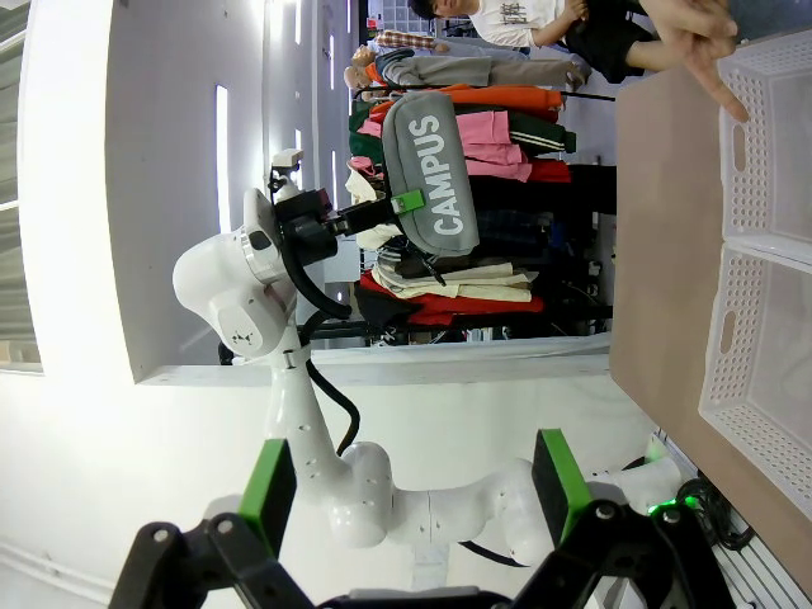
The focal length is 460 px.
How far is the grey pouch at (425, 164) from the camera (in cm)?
56.8
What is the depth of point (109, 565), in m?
2.034
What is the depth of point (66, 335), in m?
1.780
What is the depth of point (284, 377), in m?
0.629
